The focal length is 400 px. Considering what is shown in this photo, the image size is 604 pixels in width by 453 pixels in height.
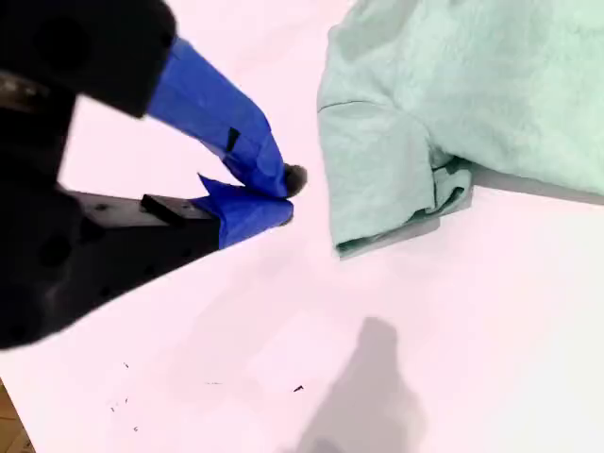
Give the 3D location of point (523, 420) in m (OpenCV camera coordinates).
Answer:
(0.054, 0.060, 0.112)

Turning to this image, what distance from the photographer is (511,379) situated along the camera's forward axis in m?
0.12

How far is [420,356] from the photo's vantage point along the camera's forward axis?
134 mm

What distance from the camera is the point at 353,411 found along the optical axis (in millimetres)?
140

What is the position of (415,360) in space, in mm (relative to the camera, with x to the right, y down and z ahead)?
(30, 51, 134)

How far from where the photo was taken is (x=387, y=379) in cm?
13.7

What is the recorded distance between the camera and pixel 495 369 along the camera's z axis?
0.395ft

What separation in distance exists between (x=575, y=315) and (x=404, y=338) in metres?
0.05

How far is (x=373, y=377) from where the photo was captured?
0.14m

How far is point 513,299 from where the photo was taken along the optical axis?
4.91 inches

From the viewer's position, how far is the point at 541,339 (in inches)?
4.59

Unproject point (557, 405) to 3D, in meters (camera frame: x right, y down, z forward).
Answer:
(0.061, 0.054, 0.109)

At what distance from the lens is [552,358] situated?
0.371ft
